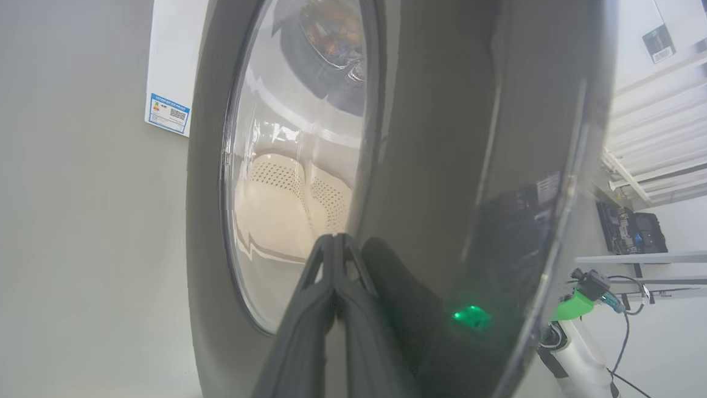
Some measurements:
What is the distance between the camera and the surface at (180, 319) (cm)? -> 53.0 centimetres
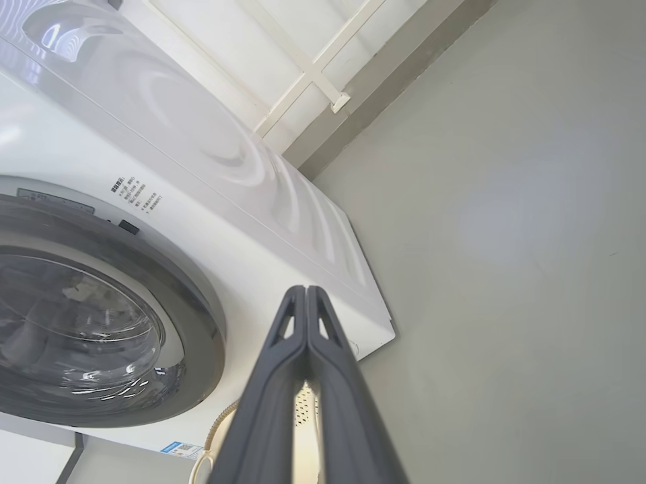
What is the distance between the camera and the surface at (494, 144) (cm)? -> 67.1 centimetres
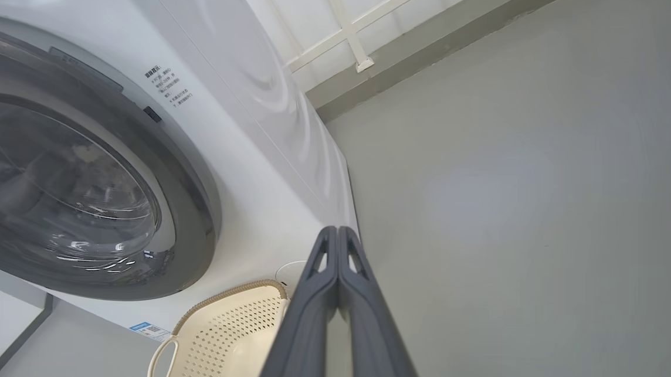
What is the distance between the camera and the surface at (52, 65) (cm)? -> 25.1 centimetres
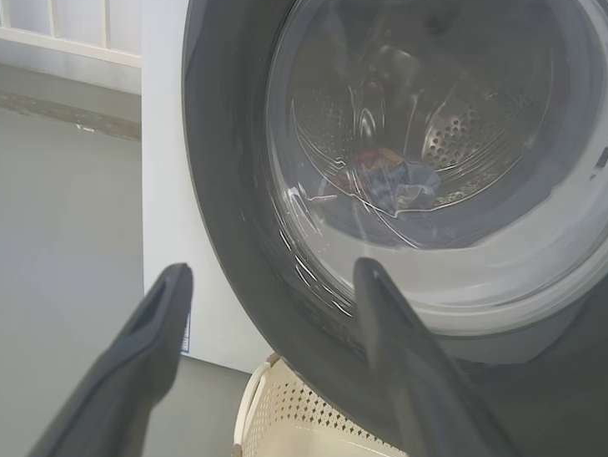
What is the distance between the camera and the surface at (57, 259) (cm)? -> 74.9 centimetres
